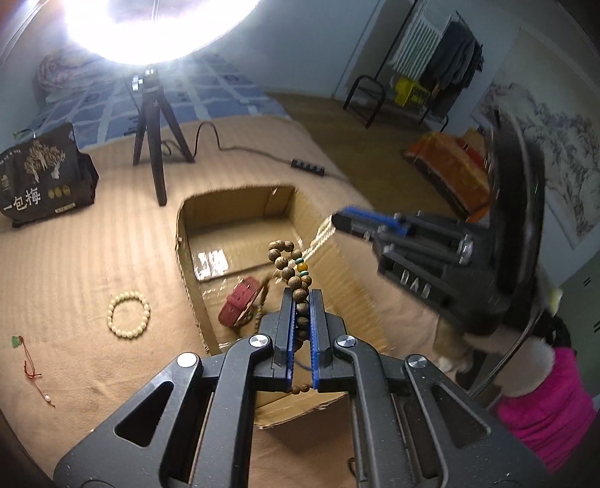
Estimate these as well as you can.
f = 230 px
* **the red strap physical width:** 0.02 metres
